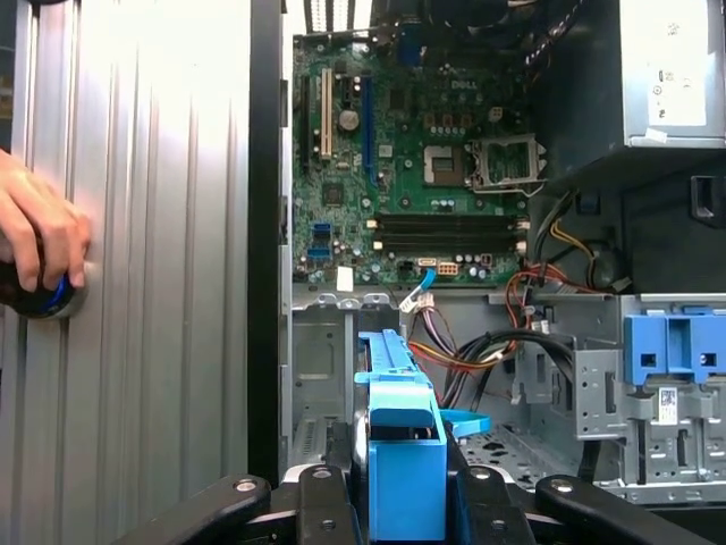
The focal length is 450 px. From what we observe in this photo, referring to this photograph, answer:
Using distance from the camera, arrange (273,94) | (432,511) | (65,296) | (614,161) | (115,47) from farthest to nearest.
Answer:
1. (115,47)
2. (65,296)
3. (614,161)
4. (273,94)
5. (432,511)

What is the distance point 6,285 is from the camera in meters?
0.395

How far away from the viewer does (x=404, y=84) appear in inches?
18.01

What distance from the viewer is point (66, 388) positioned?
17.28 inches

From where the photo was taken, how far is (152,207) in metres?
0.454

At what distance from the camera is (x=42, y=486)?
1.417 feet

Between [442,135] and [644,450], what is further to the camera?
[442,135]

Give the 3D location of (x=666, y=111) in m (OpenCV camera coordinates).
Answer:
(0.218, -0.120, 0.318)

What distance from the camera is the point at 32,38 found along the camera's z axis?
45.7cm

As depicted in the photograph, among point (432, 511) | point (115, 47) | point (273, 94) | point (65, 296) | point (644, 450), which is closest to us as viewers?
point (432, 511)

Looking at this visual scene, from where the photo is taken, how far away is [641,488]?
0.989 ft

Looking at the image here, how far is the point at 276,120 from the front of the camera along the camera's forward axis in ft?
0.933

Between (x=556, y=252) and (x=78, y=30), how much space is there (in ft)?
1.791

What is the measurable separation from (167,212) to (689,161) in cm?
47.1

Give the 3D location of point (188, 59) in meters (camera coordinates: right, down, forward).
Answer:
(-0.180, -0.226, 0.460)

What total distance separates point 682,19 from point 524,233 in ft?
0.656

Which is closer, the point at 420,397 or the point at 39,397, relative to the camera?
the point at 420,397

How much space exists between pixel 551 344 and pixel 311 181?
26.8 centimetres

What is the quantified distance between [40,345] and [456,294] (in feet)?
1.373

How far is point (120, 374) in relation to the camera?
1.460 ft

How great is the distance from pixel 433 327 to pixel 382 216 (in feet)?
0.391

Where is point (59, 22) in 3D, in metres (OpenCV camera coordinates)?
(-0.313, -0.264, 0.458)

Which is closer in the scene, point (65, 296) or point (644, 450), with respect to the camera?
point (644, 450)
